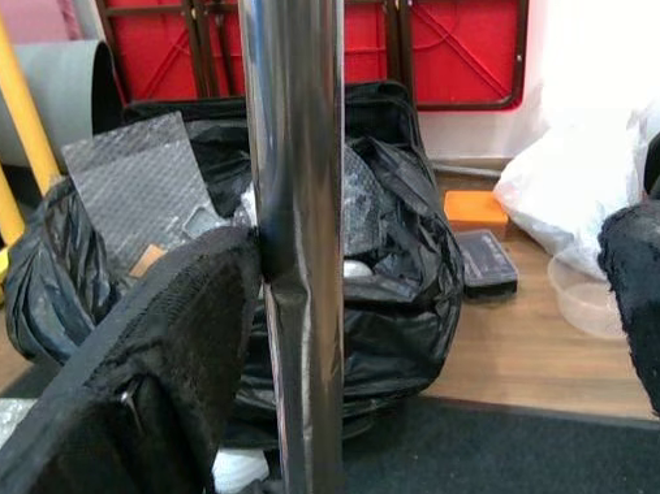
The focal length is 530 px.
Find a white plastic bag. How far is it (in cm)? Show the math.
Pixel: (579, 173)
Opposite edges: (543, 245), (606, 110)
Apparent size = √((606 − 543)² + (245 − 110)²) = 149 px
Real size ≈ 25.1 cm
Depth = focal length × real size / apparent size = 530 × 25.1 / 149 = 89.3 cm
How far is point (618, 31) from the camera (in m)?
1.034
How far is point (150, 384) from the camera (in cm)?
6.2
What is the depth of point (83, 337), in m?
0.502
